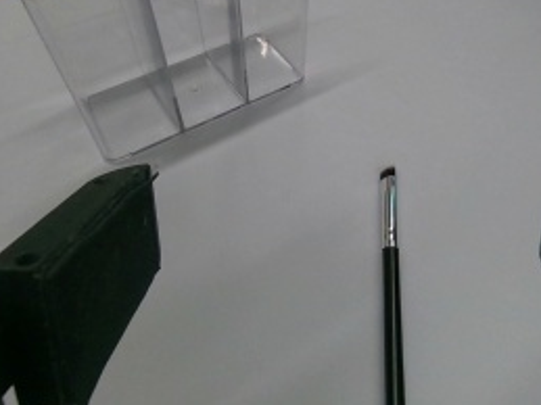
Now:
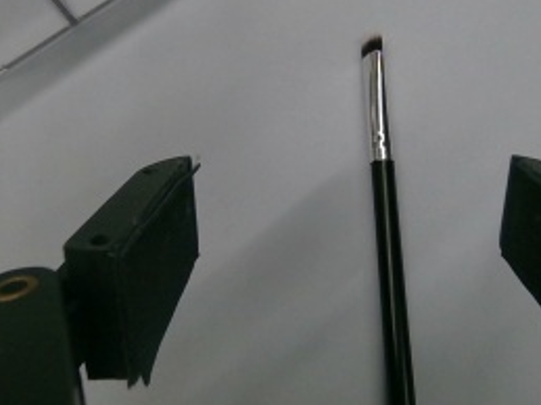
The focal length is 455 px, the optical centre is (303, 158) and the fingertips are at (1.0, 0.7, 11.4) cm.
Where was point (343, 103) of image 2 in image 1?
[366, 208]
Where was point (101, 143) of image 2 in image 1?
[190, 214]
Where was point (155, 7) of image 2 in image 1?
[238, 129]
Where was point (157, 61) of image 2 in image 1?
[236, 165]
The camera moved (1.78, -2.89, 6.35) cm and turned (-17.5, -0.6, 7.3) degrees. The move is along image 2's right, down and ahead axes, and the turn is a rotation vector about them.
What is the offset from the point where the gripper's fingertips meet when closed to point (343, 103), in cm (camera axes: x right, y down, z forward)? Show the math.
Same point in image 1: (366, 208)
Lens distortion: small
Corrected for the turn = (366, 208) rotated by (17.5, 0.6, -7.3) degrees = (369, 59)
Disparity in y = 59 - 103 = -44 px
Pixels from centre = 59 - 158 = -99 px
Depth = (focal length · move down - pixels from centre · move ahead) / disparity = (455 · (-2.89) - (-99) · 6.35) / (-44) = (-1314.95 - (-628.65)) / (-44) = -686.3 / (-44) = 15.6 cm
Right of the camera = (x - centre x) · depth / focal length = (343 - 303) · 15.6 / 455 = 1.4 cm
Down from the camera = (y - centre y) · depth / focal length = (103 - 158) · 15.6 / 455 = -1.9 cm
Offset = (right, down, depth) - fingertips = (1.4, -1.9, 15.6) - (1.0, 0.7, 11.4) = (0.4, -2.6, 4.2) cm
Between the fingers? no
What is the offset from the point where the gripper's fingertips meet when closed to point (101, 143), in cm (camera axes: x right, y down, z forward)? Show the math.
Same point in image 1: (190, 214)
Lens distortion: small
Corrected for the turn = (190, 214) rotated by (17.5, 0.6, -7.3) degrees = (194, 88)
Disparity in x = 194 - 101 = 93 px
Pixels from centre = 194 - 303 = -109 px
Depth = (focal length · move right - pixels from centre · move ahead) / disparity = (455 · 1.78 - (-109) · 6.35) / 93 = (809.9 - (-692.15)) / 93 = 1502.05 / 93 = 16.2 cm
Right of the camera = (x - centre x) · depth / focal length = (101 - 303) · 16.2 / 455 = -7.2 cm
Down from the camera = (y - centre y) · depth / focal length = (143 - 158) · 16.2 / 455 = -0.5 cm
Offset = (right, down, depth) - fingertips = (-7.2, -0.5, 16.2) - (1.0, 0.7, 11.4) = (-8.2, -1.2, 4.8) cm
Between the fingers? no
